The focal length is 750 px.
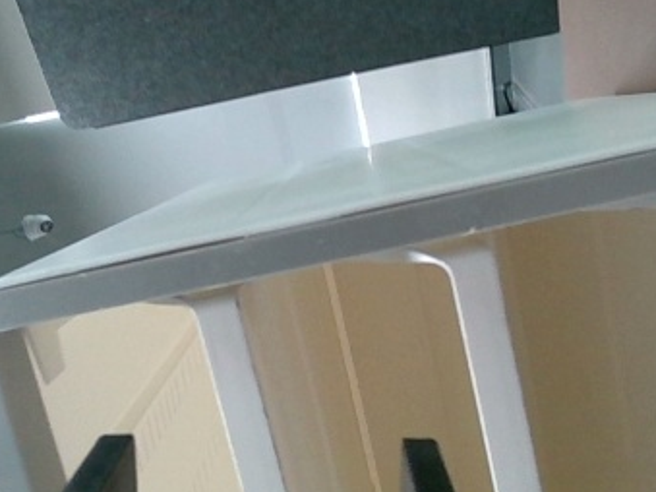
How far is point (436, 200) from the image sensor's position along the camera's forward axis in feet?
0.59

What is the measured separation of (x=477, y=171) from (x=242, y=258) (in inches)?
2.58

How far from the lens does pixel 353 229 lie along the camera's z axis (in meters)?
0.18

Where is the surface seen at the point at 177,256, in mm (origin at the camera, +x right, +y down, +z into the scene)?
(-37, 3, 183)

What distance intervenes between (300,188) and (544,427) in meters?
0.12

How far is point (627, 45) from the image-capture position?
46.8cm

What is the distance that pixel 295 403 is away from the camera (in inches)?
9.37

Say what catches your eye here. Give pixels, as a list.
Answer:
- top drawer (122,392)

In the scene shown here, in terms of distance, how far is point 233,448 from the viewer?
201 mm

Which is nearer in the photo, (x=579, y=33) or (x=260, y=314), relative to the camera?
(x=260, y=314)

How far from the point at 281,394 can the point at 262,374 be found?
0.069ft

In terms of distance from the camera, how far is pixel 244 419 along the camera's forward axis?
7.88 inches

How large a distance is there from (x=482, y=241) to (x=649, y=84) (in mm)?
319

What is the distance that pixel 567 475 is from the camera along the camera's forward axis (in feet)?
0.92

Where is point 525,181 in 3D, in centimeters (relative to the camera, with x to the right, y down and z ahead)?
(4.7, -1.6, 17.9)

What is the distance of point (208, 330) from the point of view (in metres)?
0.19
